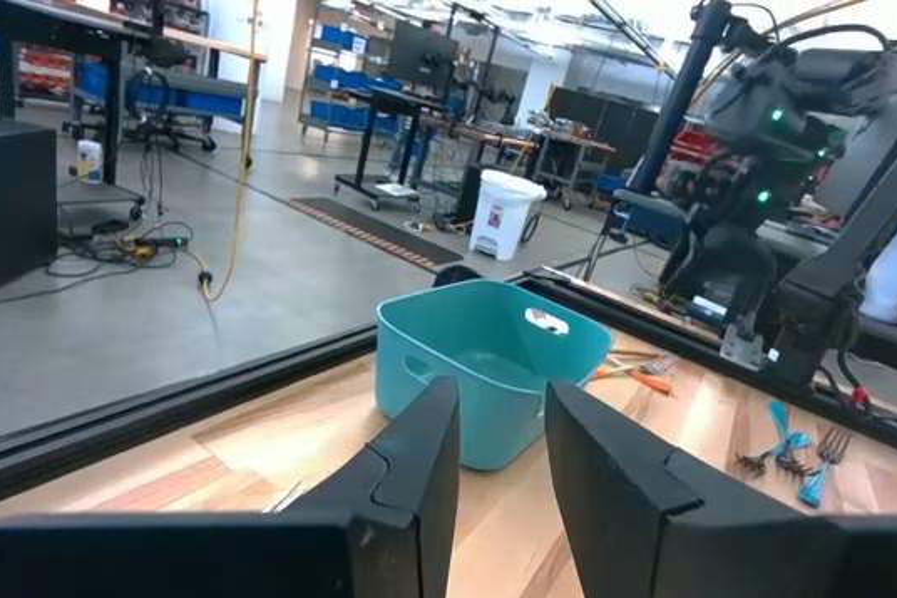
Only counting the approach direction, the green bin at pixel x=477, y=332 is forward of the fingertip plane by forty-one centimetres.
